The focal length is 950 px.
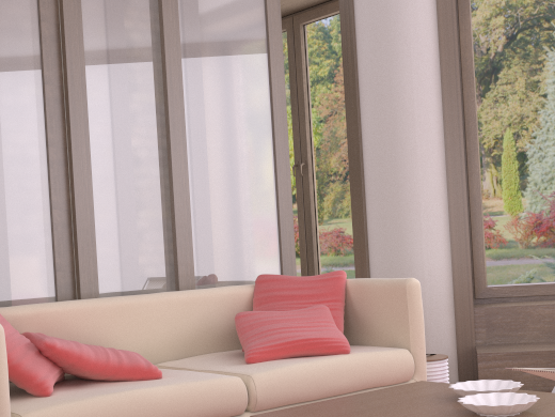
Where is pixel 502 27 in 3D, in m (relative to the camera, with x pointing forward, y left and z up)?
(6.37, -1.50, 1.21)

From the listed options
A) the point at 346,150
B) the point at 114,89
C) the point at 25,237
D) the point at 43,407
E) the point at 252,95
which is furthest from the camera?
the point at 346,150

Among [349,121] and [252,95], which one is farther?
[349,121]

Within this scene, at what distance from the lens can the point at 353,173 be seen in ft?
21.3

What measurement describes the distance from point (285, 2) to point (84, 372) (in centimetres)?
417

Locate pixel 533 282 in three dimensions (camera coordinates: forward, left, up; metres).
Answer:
(6.28, -1.71, -0.50)

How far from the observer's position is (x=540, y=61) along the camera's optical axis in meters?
6.32

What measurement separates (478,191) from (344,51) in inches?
52.2

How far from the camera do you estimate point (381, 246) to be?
634 centimetres

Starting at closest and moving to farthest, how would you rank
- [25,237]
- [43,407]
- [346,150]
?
[43,407]
[25,237]
[346,150]

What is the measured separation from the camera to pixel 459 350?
19.6 ft

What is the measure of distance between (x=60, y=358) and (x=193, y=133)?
67.7 inches

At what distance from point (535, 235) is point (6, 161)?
3.53 meters

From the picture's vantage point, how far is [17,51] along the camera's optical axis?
4.52m

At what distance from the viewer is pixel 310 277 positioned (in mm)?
4832

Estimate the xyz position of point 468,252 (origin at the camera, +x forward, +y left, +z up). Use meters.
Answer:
(5.97, -1.21, -0.28)

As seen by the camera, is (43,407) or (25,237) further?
(25,237)

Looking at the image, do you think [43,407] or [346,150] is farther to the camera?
[346,150]

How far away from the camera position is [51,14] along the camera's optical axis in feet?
15.2

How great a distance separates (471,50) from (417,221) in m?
1.24

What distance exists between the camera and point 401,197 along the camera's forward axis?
6192 millimetres

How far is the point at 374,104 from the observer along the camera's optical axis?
251 inches

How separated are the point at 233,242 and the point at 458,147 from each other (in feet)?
5.71
